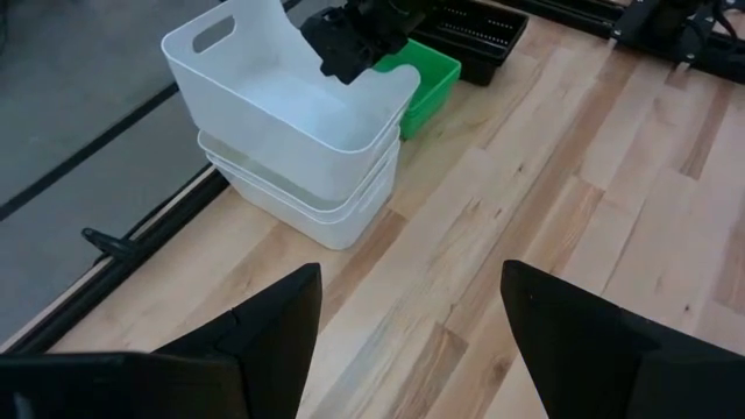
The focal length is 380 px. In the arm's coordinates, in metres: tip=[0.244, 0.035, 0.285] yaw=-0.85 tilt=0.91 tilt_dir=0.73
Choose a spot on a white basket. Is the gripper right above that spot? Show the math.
White basket: pixel (330, 150)
Where the gripper would land: (390, 398)
Gap right in the image ~ -0.050 m
Gap up in the image ~ 0.163 m
Image right, in the arm's axes = (cos(yaw), sin(yaw)) = (cos(-0.85), sin(-0.85)) = (0.660, -0.751)
Image up, in the arm's axes = (-sin(yaw), cos(yaw)) = (0.751, 0.660)
Move = gap right * image right + gap up * image up = -0.050 * (0.660, -0.751) + 0.163 * (0.751, 0.660) = (0.089, 0.145) m
New position = tip + move = (0.244, 0.035) + (0.089, 0.145) = (0.333, 0.180) m
Distance to move = sqrt(0.089**2 + 0.145**2) = 0.170 m
Lined up (within 0.02 m)? 0.170 >= 0.02, so no
